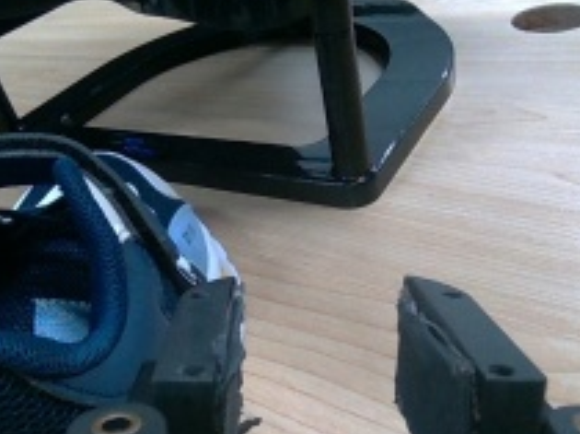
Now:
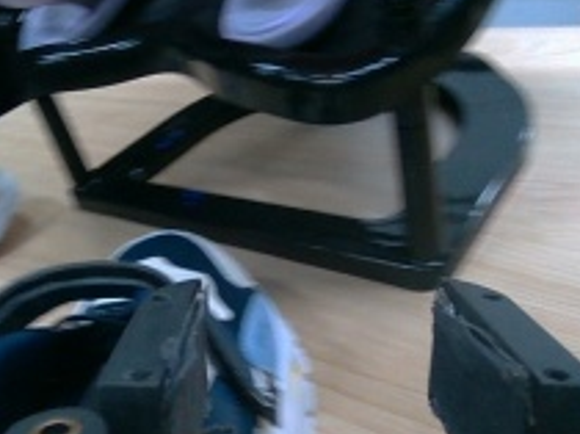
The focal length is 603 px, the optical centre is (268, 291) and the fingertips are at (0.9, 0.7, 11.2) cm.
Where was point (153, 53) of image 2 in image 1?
out of view
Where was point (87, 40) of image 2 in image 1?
out of view
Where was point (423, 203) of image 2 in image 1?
[347, 118]
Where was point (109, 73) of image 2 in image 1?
[30, 2]
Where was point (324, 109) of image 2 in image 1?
[250, 16]
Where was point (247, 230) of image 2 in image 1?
[179, 163]
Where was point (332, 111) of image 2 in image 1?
[258, 18]
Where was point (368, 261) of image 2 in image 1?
[297, 182]
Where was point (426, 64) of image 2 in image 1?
out of view
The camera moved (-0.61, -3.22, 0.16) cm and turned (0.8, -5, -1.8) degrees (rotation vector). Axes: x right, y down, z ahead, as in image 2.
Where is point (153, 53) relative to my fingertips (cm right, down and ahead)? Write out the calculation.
In image 1: out of view, so can't triangulate
Depth ~ 28.4 cm
Right of the camera = (x - centre x) * depth / focal length = (153 - 268) * 28.4 / 603 = -5.4 cm
Down from the camera = (y - centre y) * depth / focal length = (53 - 291) * 28.4 / 603 = -11.2 cm
From the fingertips = (right, down, depth) - fingertips = (-5.4, -11.2, 28.4) - (0.9, 0.7, 11.2) = (-6.3, -11.9, 17.2) cm
Between the fingers? no
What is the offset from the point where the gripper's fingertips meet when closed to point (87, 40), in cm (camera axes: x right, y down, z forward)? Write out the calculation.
In image 1: out of view, so can't triangulate
Depth ~ 30.7 cm
Right of the camera = (x - centre x) * depth / focal length = (87 - 268) * 30.7 / 603 = -9.2 cm
Down from the camera = (y - centre y) * depth / focal length = (40 - 291) * 30.7 / 603 = -12.8 cm
From the fingertips = (right, down, depth) - fingertips = (-9.2, -12.8, 30.7) - (0.9, 0.7, 11.2) = (-10.1, -13.5, 19.5) cm
Between the fingers? no
